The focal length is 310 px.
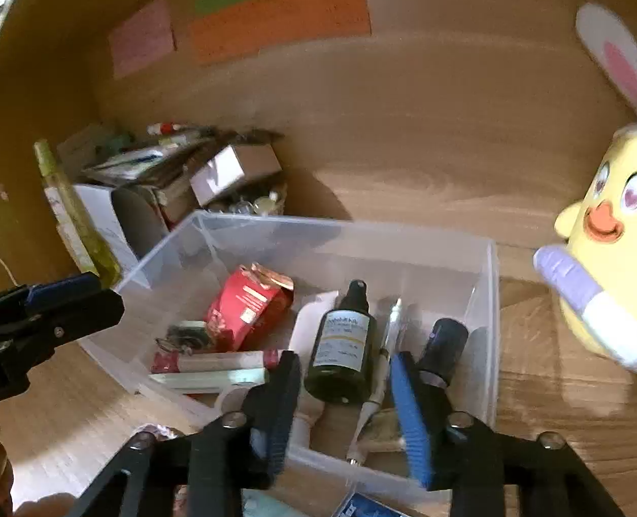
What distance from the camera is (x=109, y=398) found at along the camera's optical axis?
0.218 m

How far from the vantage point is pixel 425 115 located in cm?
25.5

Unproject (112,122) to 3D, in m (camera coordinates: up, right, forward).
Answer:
(0.235, -0.349, 0.409)

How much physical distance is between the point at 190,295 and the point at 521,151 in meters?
0.335

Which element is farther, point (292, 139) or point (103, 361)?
point (292, 139)

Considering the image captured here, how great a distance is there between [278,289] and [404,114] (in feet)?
0.636

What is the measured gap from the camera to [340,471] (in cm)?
9.6

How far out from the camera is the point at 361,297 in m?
0.225

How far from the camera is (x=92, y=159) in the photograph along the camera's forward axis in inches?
14.36

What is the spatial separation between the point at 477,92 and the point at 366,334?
0.733 feet

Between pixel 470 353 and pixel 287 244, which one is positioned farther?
pixel 287 244

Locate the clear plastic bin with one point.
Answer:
[489, 272]

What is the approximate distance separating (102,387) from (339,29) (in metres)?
0.398

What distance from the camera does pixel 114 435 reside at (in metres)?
0.188

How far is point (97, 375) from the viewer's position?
0.240 metres

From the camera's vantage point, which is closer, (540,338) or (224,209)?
(540,338)

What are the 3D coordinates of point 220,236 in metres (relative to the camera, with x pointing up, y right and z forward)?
(0.022, -0.094, 0.290)

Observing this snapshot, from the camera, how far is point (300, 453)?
10.4 centimetres
